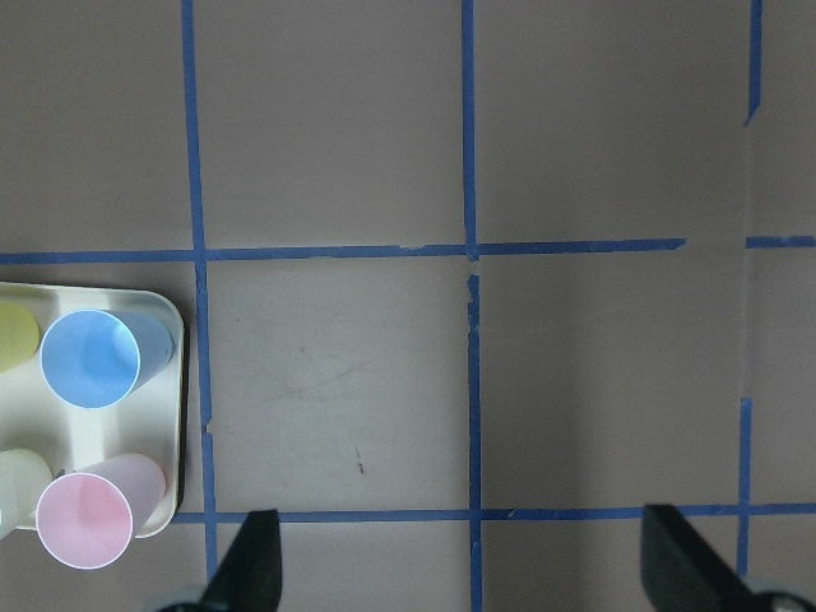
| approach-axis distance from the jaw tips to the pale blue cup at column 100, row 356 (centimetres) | 33.8 |
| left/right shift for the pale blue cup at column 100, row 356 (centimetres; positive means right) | -27.9 |
